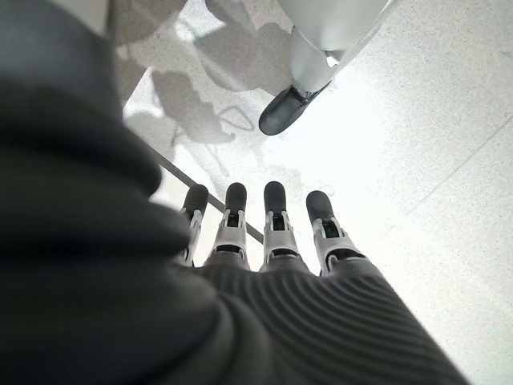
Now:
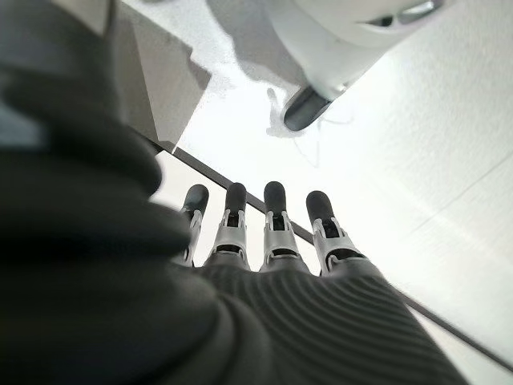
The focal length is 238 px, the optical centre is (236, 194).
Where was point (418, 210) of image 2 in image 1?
[381, 211]
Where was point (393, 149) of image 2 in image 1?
[354, 140]
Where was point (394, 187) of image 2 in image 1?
[356, 182]
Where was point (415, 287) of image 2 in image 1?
hidden
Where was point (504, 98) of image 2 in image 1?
[465, 91]
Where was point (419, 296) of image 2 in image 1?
hidden
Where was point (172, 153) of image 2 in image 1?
hidden
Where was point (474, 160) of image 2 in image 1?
[438, 156]
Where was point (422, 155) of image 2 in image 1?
[383, 148]
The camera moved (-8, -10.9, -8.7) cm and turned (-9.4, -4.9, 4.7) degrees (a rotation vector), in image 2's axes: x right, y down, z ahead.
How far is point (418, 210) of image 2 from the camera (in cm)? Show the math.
In image 1: (381, 211)
Lens distortion: small
With the camera's turn undone = (381, 211) rotated by (9.4, 4.9, -4.7) degrees = (411, 158)
Disparity in y = 158 - 210 = -52 px
Pixels from centre = 158 - 194 = -36 px
Depth = (focal length × move down - pixels from centre × move ahead) / disparity = (238 × (-10.9) - (-36) × (-8.7)) / (-52) = (-2594.2 - 313.2) / (-52) = -2907.4 / (-52) = 55.9 cm
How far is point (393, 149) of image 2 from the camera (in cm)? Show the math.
In image 1: (354, 140)
Lens distortion: small
With the camera's turn undone = (354, 140) rotated by (9.4, 4.9, -4.7) degrees = (381, 81)
Disparity in y = 81 - 149 = -68 px
Pixels from centre = 81 - 194 = -113 px
Depth = (focal length × move down - pixels from centre × move ahead) / disparity = (238 × (-10.9) - (-113) × (-8.7)) / (-68) = (-2594.2 - 983.1) / (-68) = -3577.3 / (-68) = 52.6 cm
